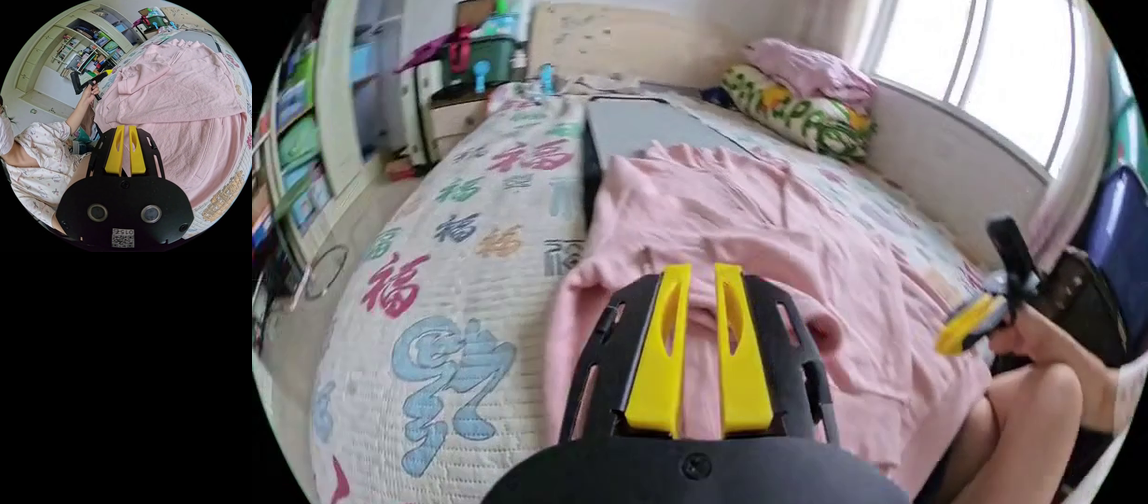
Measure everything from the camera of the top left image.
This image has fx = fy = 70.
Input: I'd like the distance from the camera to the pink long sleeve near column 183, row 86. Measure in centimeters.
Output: 14.5
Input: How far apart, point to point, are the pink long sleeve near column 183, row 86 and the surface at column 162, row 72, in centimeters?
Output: 10.0
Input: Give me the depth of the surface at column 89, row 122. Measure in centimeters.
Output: 82.0
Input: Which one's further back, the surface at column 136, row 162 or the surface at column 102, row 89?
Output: surface at column 102, row 89
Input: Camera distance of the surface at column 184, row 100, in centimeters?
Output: 13.8
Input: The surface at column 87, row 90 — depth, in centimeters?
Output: 32.9
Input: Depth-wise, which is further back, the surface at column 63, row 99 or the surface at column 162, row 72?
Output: surface at column 63, row 99
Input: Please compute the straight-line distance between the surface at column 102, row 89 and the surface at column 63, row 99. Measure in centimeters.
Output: 296.2
